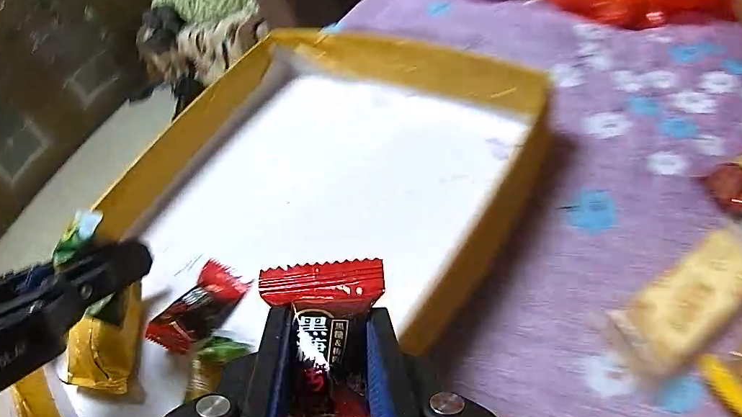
Is the purple worktop cloth at (646, 109) neither left of the centre nor in the exact middle of the photo?
yes

Going by the picture, should the purple worktop cloth at (646, 109) be shifted right or left to make it less off-centre?
left

If the robot kept only the right half of the image, would the red snack packet at (194, 314) still be visible?
no

